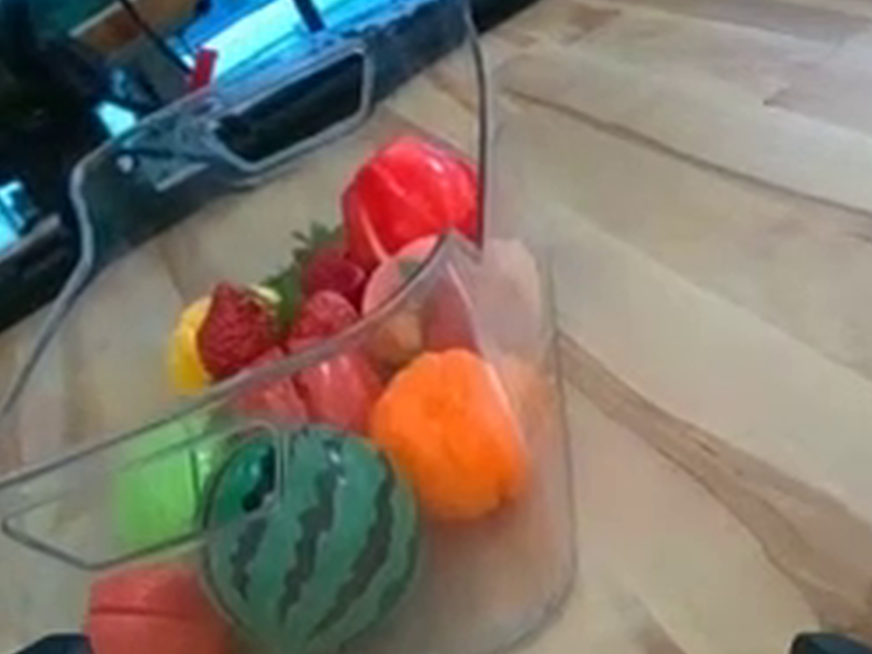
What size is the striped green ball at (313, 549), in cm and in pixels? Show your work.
Physical size ≈ 5.9 cm
Edge pixels: (247, 439), (365, 634)
Apparent size = sqrt((365 - 247)^2 + (634 - 439)^2) = 228 px
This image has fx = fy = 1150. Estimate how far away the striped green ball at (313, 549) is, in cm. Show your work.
Depth = focal length * physical size / apparent size = 1150 * 5.9 / 228 = 29.8 cm
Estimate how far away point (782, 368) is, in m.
0.333
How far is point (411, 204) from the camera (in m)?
0.421
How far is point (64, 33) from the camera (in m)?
0.673
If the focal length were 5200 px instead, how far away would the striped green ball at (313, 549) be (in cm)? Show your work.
Depth = focal length * physical size / apparent size = 5200 * 5.9 / 228 = 134.6 cm
